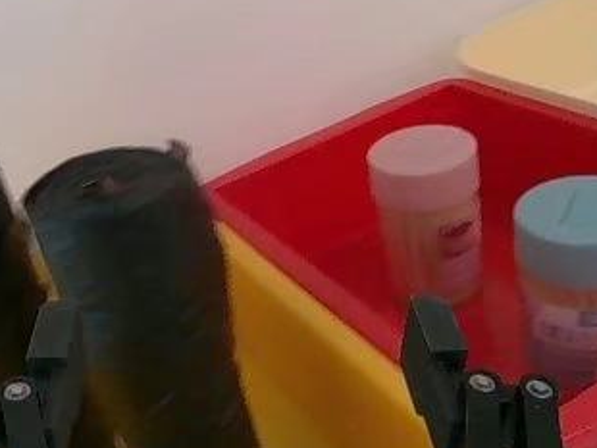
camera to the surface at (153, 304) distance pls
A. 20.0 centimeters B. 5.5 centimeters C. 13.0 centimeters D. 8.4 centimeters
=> A. 20.0 centimeters
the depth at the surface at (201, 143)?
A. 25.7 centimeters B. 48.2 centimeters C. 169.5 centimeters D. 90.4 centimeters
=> B. 48.2 centimeters
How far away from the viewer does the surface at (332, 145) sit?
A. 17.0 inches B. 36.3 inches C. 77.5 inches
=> A. 17.0 inches
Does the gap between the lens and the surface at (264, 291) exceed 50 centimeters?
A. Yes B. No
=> B. No
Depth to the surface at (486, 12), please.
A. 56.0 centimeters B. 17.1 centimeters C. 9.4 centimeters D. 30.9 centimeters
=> A. 56.0 centimeters
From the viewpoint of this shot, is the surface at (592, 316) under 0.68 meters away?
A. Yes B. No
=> A. Yes
